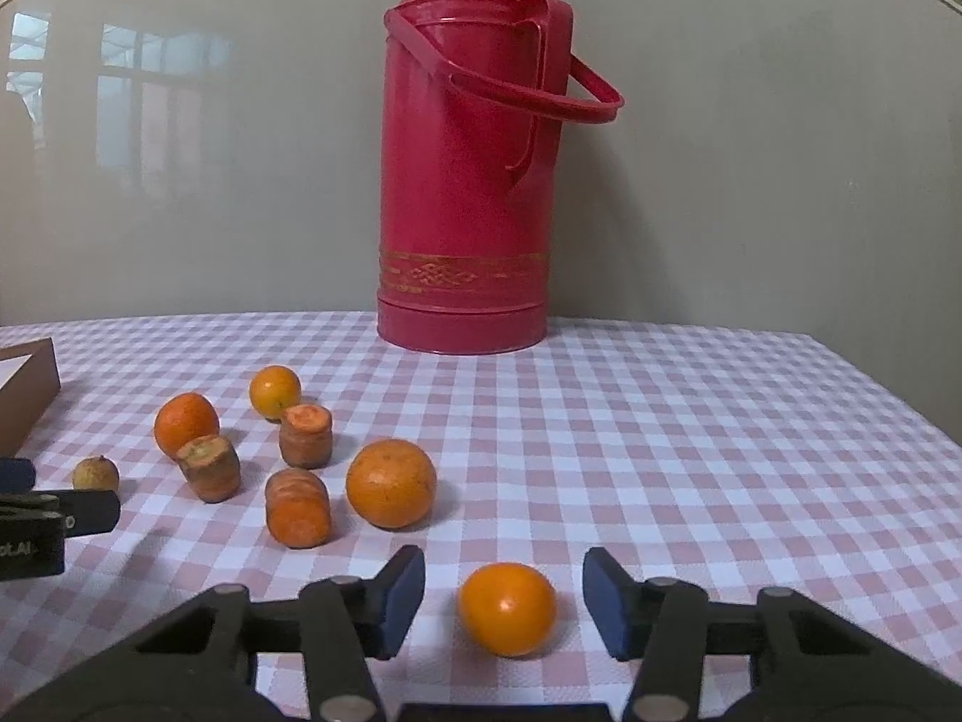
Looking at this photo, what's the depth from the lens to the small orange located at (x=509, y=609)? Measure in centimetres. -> The depth is 16.1 cm.
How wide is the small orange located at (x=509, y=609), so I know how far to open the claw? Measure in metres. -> Best guess: 0.032 m.
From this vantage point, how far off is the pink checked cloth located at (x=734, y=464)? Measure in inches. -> Estimated at 11.5 in.
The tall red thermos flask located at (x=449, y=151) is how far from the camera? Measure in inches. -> Estimated at 14.0 in.
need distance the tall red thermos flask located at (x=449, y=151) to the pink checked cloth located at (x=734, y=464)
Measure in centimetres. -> Roughly 29.3 cm.
